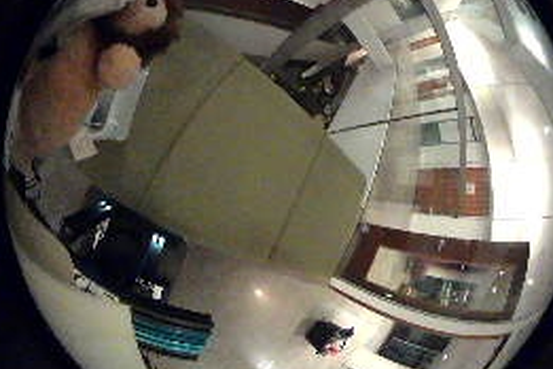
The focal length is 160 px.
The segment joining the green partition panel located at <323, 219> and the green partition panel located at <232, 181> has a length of 54.6 cm.
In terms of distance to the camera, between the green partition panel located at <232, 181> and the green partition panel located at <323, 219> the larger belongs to the green partition panel located at <323, 219>.
